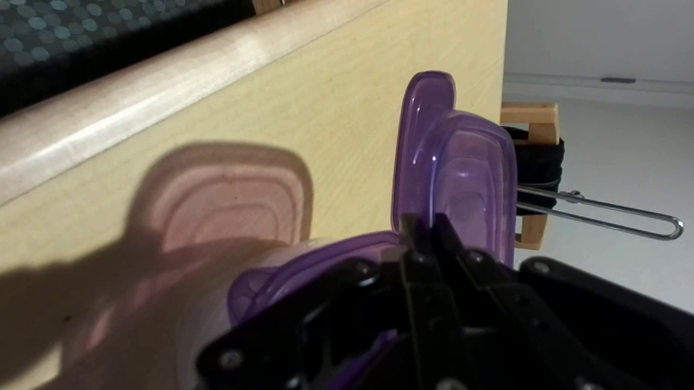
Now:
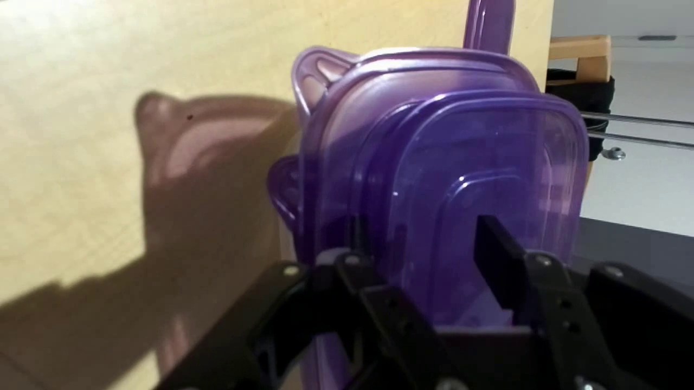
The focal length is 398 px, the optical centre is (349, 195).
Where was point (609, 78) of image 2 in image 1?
[559, 141]
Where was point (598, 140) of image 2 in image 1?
[550, 198]
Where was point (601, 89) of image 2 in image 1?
[550, 150]
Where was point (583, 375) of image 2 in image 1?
on the gripper
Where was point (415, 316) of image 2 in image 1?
on the gripper
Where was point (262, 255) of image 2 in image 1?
out of view
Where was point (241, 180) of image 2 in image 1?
[131, 348]
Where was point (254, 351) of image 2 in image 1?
on the gripper
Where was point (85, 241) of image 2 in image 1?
out of view
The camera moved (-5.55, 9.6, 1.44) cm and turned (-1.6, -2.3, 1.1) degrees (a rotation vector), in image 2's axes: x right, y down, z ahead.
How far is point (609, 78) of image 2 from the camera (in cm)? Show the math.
In image 1: (559, 141)
Lens distortion: small
Without the rotation = (559, 141) rotated by (1.6, 2.3, -1.1) degrees = (580, 124)
Shift in y = 124 - 78 = 46 px
Pixels from centre = 124 - 195 = -71 px
Depth = (focal length * move down - pixels from centre * move ahead) / shift = (398 * 9.6 - (-71) * 1.44) / 46 = (3820.8 - (-102.24)) / 46 = 3923.04 / 46 = 85.3 cm
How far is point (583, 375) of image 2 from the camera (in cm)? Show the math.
In image 1: it moves with the camera, so can't triangulate
Depth by eye: about 7.2 cm
